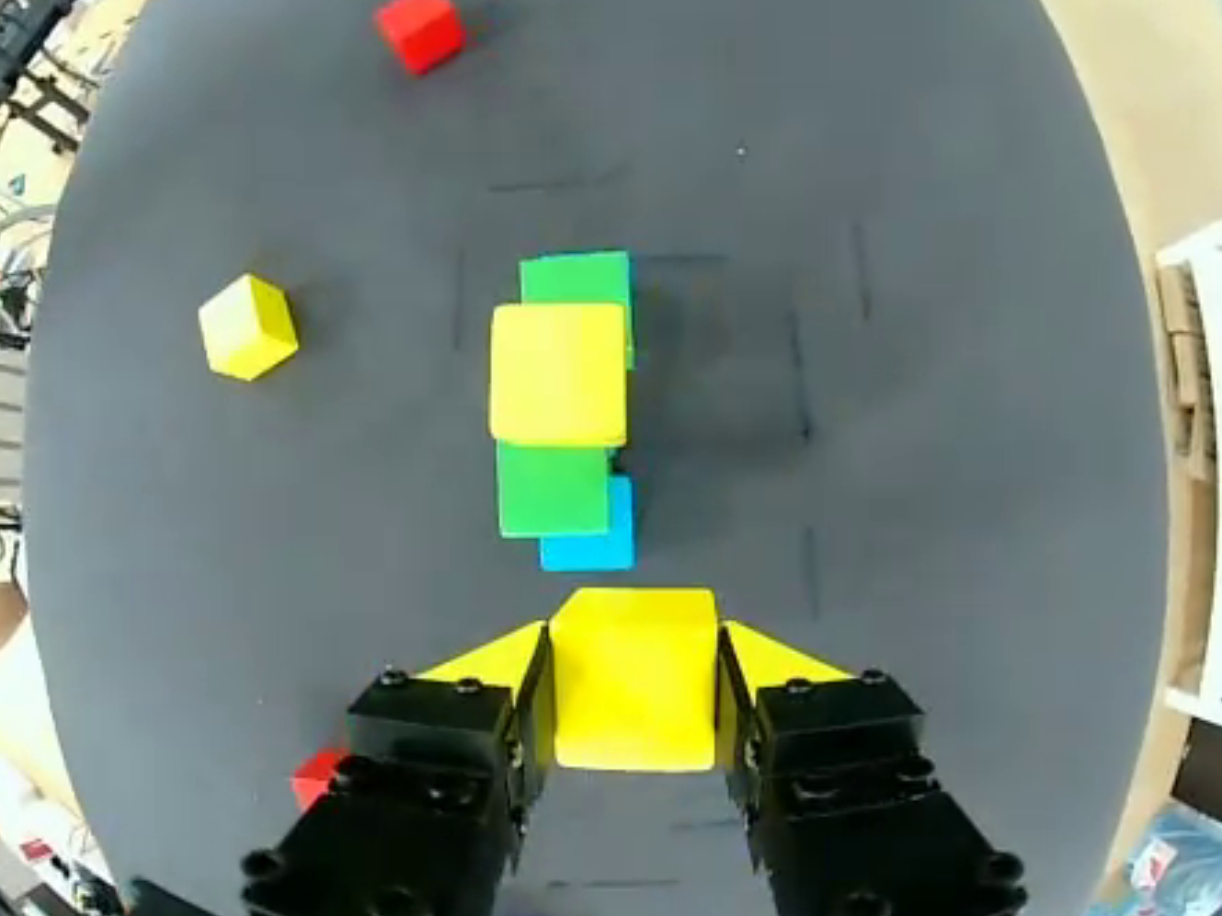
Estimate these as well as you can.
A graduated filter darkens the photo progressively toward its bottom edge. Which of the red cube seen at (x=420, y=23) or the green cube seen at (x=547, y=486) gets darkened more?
the green cube
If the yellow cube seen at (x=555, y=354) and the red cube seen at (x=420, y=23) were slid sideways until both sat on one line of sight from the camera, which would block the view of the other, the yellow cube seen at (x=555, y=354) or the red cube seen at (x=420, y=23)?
the yellow cube
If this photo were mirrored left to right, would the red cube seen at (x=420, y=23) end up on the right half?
yes
